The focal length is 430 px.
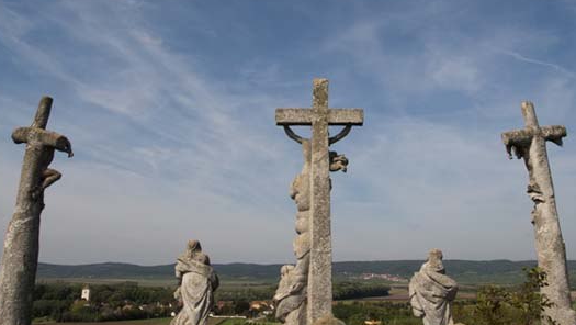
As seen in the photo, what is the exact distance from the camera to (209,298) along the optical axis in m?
9.11

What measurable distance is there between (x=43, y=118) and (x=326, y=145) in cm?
657

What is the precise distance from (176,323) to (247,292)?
104 feet

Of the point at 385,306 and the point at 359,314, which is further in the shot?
the point at 385,306

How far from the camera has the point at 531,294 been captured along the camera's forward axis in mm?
7652

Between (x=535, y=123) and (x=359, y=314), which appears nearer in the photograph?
(x=535, y=123)

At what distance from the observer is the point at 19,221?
28.6 feet

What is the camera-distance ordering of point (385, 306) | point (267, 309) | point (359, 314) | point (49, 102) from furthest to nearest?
point (385, 306), point (359, 314), point (267, 309), point (49, 102)

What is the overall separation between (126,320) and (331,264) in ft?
32.4

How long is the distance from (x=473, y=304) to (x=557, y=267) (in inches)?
98.1

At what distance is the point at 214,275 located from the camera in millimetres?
9432

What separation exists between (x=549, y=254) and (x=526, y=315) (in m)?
3.31

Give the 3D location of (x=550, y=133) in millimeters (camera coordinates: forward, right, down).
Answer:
(11107, 6589, -719)

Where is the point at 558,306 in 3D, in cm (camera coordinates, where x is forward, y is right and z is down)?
(983, 609, 326)

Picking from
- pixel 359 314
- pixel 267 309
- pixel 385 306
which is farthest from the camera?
pixel 385 306

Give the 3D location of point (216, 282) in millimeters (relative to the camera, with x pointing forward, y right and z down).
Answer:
(9491, -1599, 2689)

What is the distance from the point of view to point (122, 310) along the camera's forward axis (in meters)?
16.0

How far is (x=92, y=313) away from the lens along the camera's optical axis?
49.7 ft

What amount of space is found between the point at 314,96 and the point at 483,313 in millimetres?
6045

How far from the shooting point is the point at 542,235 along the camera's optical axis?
10.5 meters

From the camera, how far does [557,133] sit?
438 inches

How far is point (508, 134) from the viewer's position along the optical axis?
11.1 metres
